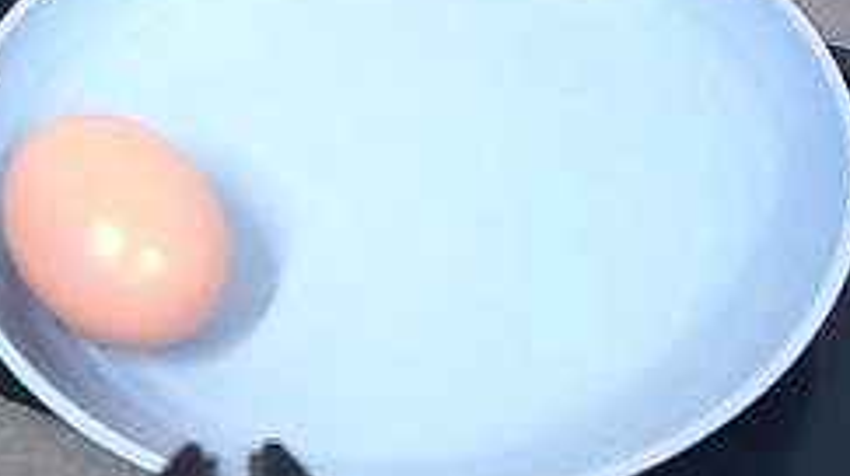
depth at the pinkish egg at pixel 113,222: 32.1 cm
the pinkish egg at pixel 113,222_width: 5.4 cm
